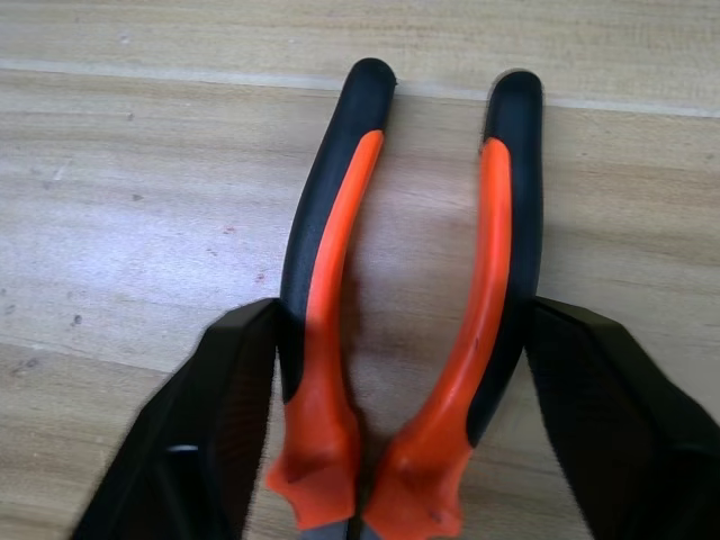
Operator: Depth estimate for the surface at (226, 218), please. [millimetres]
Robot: 116mm
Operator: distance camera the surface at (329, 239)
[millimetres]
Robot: 98mm
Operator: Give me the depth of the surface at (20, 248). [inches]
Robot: 4.8in
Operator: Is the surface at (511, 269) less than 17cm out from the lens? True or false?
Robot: true
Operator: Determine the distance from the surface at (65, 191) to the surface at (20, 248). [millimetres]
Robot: 20mm
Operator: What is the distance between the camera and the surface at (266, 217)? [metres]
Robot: 0.115m
